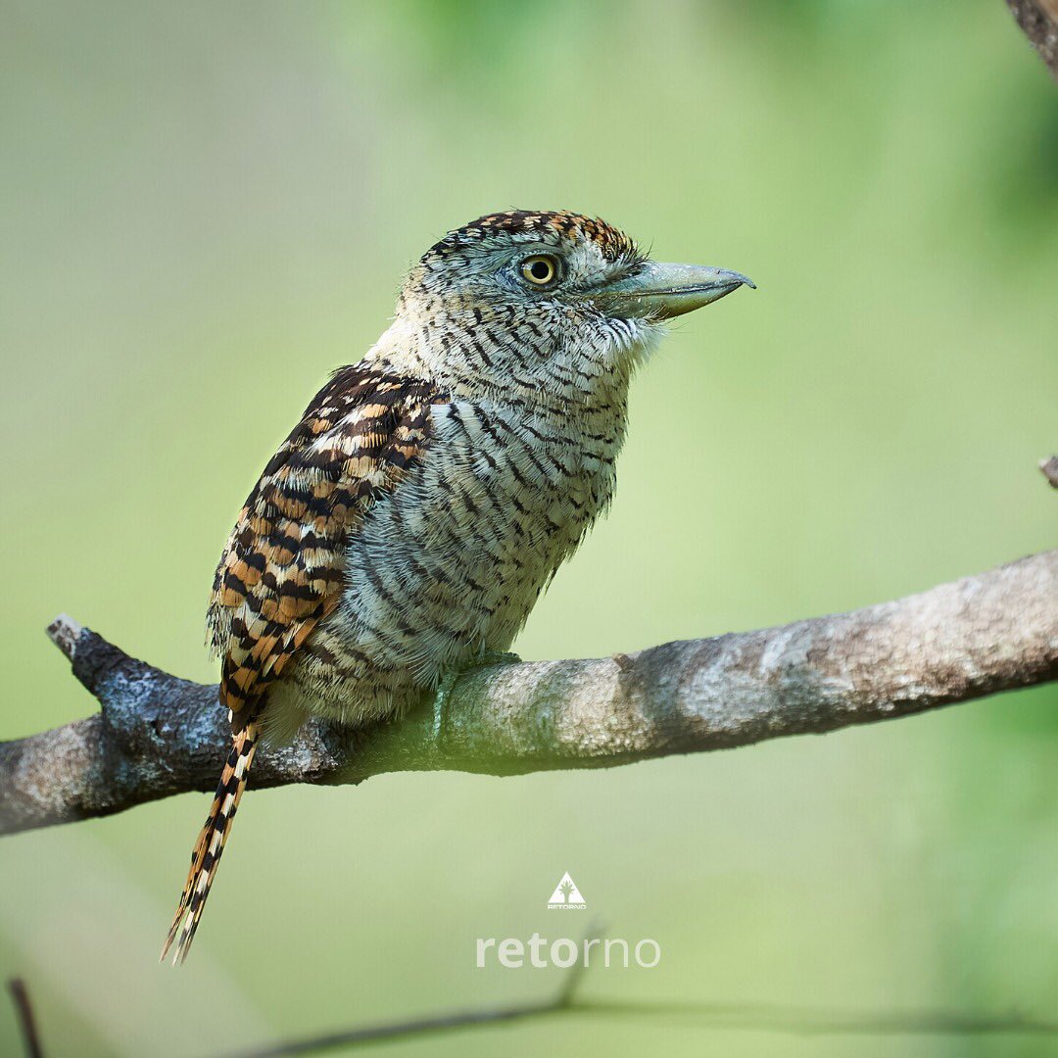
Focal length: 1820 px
From where this photo was taken, how far away is the bird seen at (432, 485)? A rough figure will do.

39 centimeters

how far away is the spot at pixel (442, 428) from the camera in this shot
A rough figure will do.

40 centimeters

How far away from the viewer does the spot at pixel (355, 556) sit? A rough figure will do.

40 centimeters

